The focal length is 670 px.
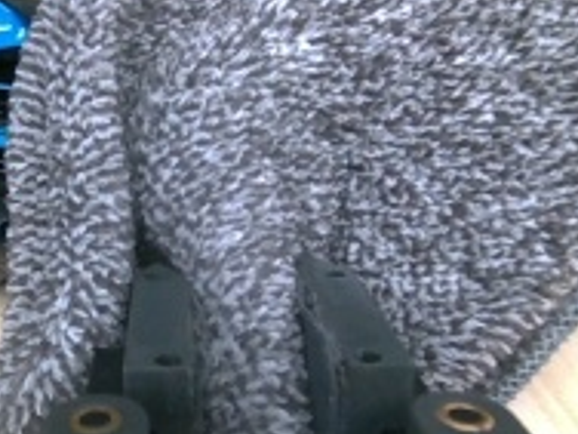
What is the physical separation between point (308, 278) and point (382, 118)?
0.039m

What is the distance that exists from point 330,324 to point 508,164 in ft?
0.164

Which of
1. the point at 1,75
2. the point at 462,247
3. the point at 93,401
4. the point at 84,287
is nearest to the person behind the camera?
the point at 93,401

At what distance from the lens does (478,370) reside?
0.339 ft

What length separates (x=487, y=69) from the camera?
0.124m

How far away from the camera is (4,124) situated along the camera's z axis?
0.136 meters

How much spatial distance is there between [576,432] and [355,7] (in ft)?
0.305

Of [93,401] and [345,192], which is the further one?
[345,192]

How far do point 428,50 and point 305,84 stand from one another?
0.89 inches

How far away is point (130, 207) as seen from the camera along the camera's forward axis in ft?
0.320

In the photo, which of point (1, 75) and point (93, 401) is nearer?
point (93, 401)

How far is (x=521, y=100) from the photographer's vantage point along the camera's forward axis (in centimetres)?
12.1

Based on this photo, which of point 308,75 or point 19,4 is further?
point 19,4

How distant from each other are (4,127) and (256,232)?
0.222 ft

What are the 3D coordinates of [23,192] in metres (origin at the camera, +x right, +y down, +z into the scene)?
(-0.042, -0.004, 0.100)

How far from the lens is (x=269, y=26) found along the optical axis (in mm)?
126

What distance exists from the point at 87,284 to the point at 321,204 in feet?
0.132

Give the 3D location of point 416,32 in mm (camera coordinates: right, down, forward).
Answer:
(22, -32, 126)

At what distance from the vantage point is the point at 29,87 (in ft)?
0.349

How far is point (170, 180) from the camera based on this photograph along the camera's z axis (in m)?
0.109

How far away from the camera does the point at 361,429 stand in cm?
7.5

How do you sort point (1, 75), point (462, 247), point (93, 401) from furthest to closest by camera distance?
1. point (1, 75)
2. point (462, 247)
3. point (93, 401)

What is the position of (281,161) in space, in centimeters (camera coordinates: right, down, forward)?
(-0.2, -0.9, 11.3)
